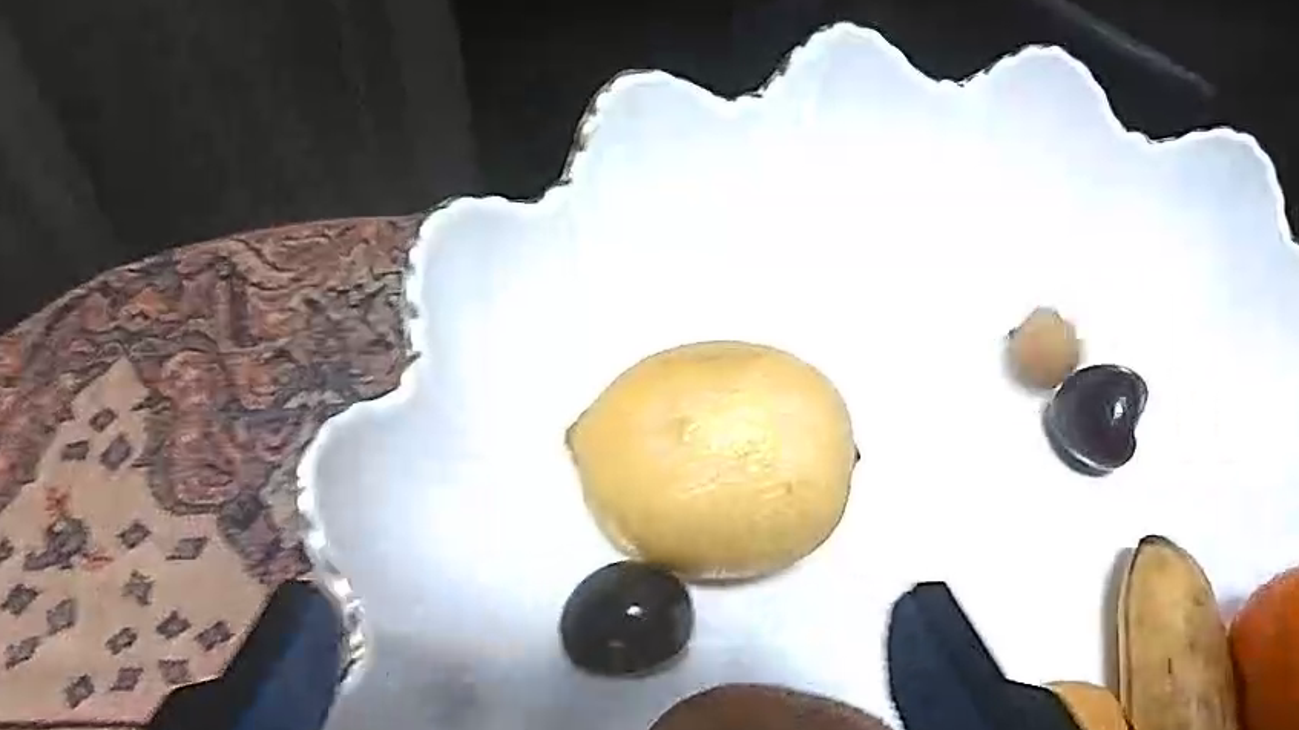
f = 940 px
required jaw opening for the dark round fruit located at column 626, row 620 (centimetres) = 2.9
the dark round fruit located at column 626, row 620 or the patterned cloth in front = dark round fruit
